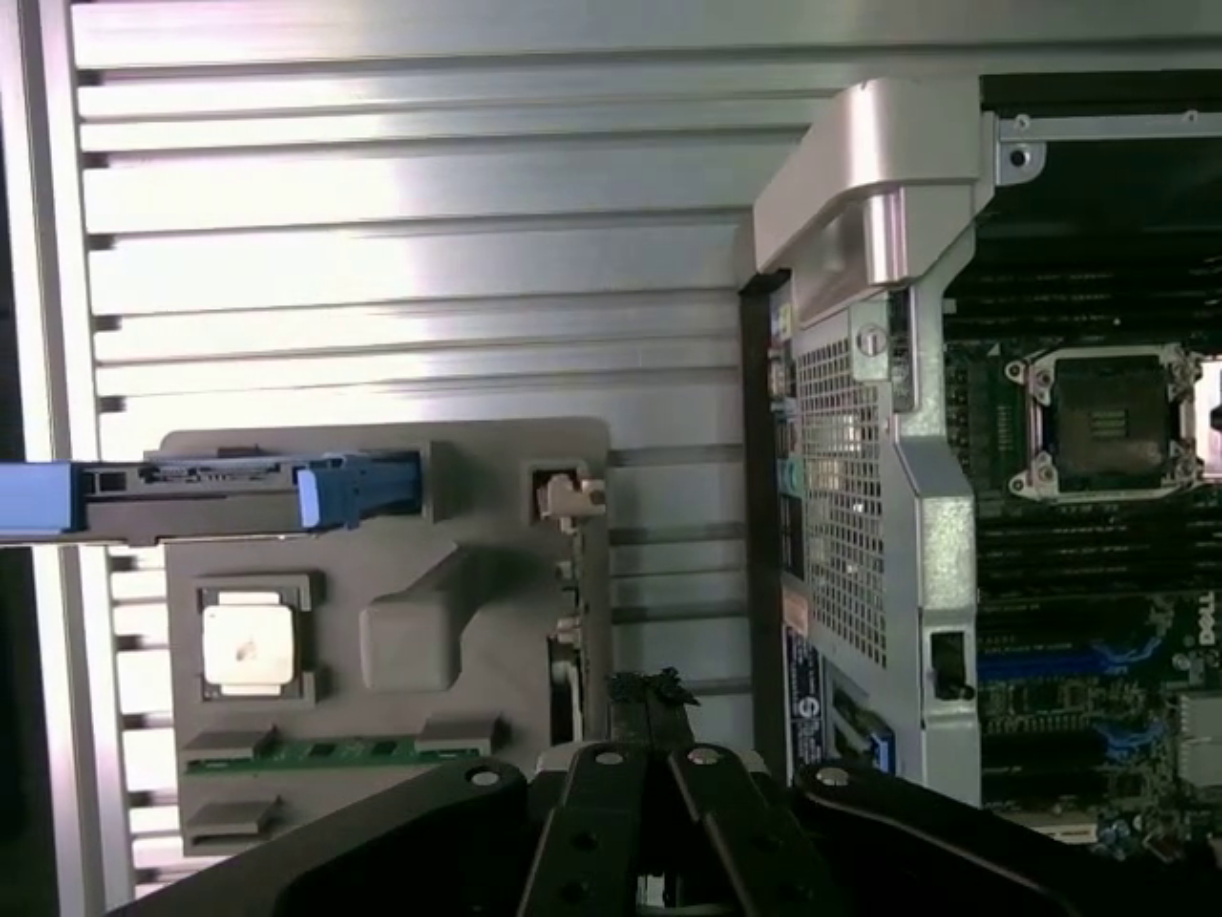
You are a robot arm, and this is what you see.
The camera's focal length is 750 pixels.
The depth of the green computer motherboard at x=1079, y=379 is 36.3 centimetres.
